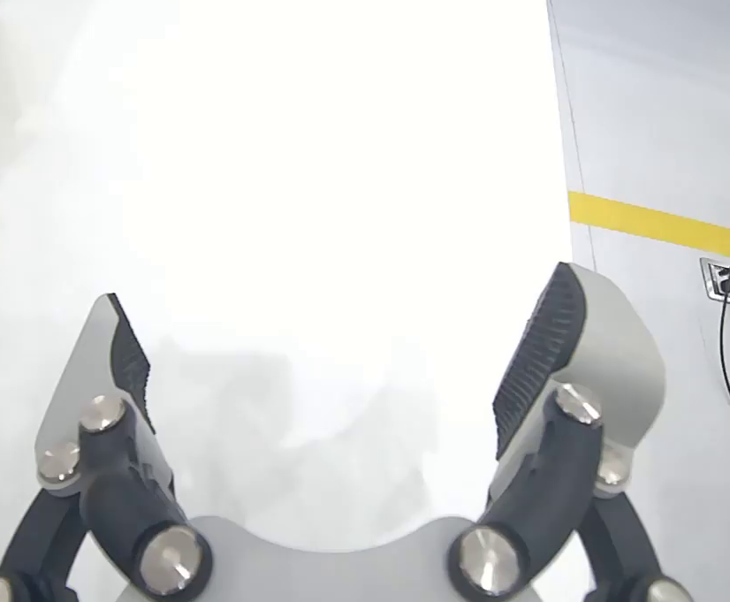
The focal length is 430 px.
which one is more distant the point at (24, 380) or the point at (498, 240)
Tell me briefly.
That's the point at (498, 240).
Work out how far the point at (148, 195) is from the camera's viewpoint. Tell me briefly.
It's 8.3 inches away.
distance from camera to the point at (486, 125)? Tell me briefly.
It's 10.6 inches away.
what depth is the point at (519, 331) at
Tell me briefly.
Roughly 8.8 inches.
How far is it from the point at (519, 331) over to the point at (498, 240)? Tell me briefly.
Close to 2.1 inches.
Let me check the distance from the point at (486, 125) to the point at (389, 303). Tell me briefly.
It's about 5.7 inches.
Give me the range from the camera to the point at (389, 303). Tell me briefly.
The camera is 8.4 inches from the point at (389, 303).
